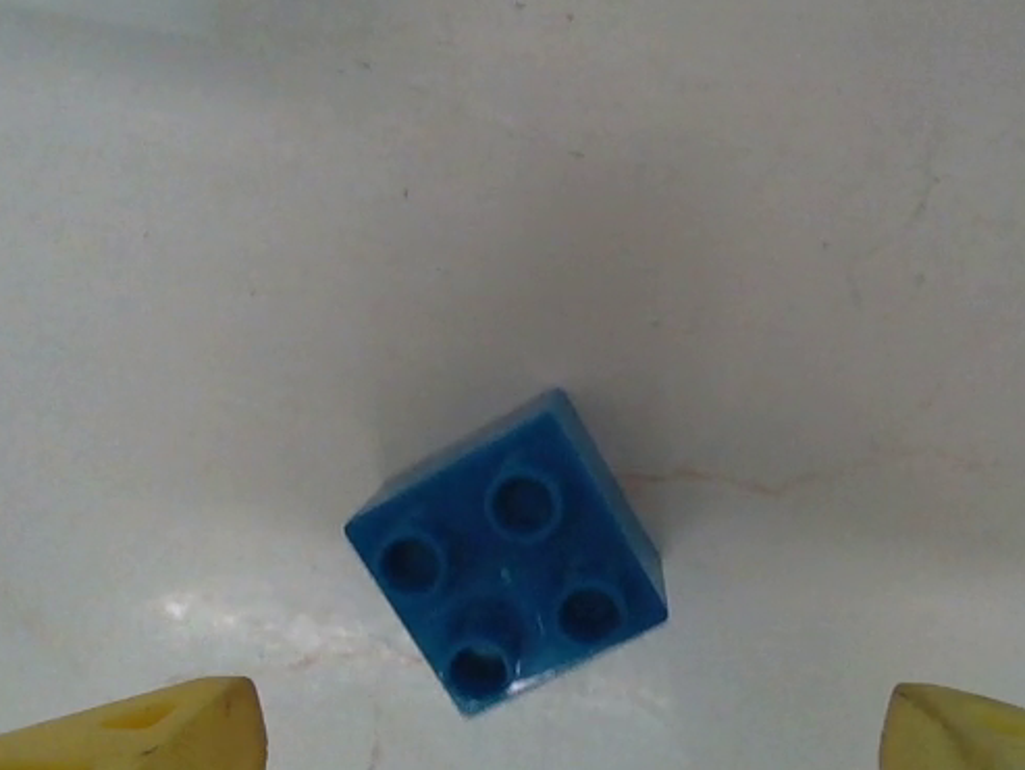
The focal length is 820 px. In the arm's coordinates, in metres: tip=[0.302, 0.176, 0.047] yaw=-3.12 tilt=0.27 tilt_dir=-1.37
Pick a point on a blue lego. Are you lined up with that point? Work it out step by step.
Blue lego: pixel (514, 562)
Where the gripper would land: (579, 671)
Gap right in the picture ≈ -0.009 m
Gap up in the picture ≈ 0.014 m
Picture right, in the arm's axes = (cos(yaw), sin(yaw)) = (cos(-3.12), sin(-3.12)) = (-1.000, -0.022)
Picture up, in the arm's axes = (-sin(yaw), cos(yaw)) = (0.022, -1.000)
Move = gap right × picture right + gap up × picture up = -0.009 × (-1.000, -0.022) + 0.014 × (0.022, -1.000) = (0.009, -0.014) m
New position = tip + move = (0.302, 0.176) + (0.009, -0.014) = (0.311, 0.162) m
Distance to move = √(0.009² + (-0.014)²) = 0.017 m
Lined up (within 0.02 m)? 0.017 < 0.02, so yes
